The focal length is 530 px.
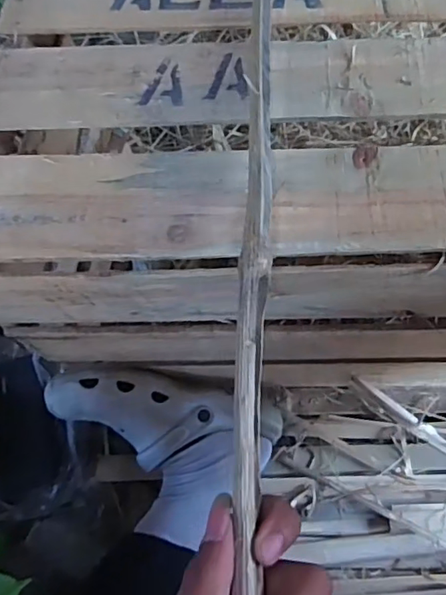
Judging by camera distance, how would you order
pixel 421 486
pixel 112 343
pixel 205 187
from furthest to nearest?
pixel 421 486 → pixel 112 343 → pixel 205 187

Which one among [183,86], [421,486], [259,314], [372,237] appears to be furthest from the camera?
[421,486]

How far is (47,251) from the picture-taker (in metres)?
0.402

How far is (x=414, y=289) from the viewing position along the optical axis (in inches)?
15.44

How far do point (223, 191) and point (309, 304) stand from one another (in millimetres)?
118

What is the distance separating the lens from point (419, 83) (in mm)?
406

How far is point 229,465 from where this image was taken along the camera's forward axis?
623mm

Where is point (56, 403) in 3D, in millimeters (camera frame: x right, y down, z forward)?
(-175, 109, 617)

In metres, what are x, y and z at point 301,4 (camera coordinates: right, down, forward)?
(0.075, -0.280, 0.466)

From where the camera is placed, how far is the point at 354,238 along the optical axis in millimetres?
364

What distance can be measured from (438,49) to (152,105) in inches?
9.97

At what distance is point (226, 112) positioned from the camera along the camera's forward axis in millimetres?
423

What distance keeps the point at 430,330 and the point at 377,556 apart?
0.320 meters

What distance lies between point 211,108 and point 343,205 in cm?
14.2

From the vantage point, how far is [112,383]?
61.5 cm

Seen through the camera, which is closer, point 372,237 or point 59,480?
point 372,237

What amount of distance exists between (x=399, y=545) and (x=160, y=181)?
50.6 centimetres

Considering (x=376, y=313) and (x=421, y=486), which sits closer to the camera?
(x=376, y=313)

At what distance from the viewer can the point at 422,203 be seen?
0.365 m

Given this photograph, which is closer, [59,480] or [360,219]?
[360,219]

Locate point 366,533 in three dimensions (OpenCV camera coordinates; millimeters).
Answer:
(174, 276, 644)

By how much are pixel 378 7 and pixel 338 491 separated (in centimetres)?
53.7

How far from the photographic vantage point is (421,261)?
0.360 m
